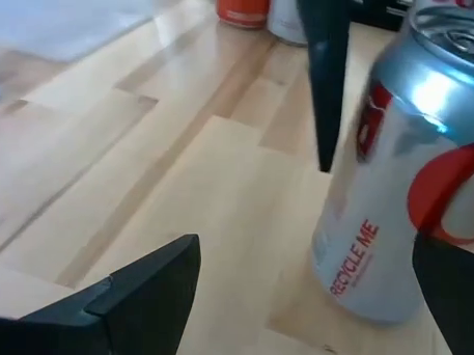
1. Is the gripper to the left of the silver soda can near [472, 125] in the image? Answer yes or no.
Yes.
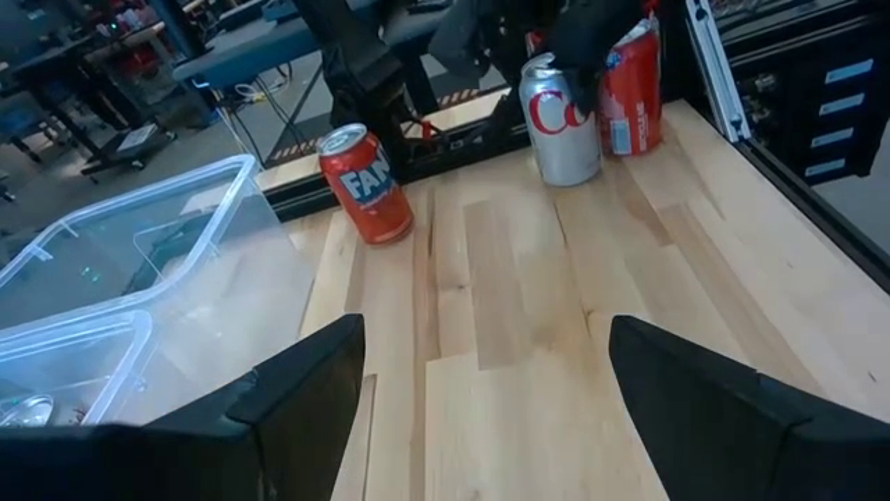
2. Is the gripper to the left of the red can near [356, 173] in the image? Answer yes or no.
No.
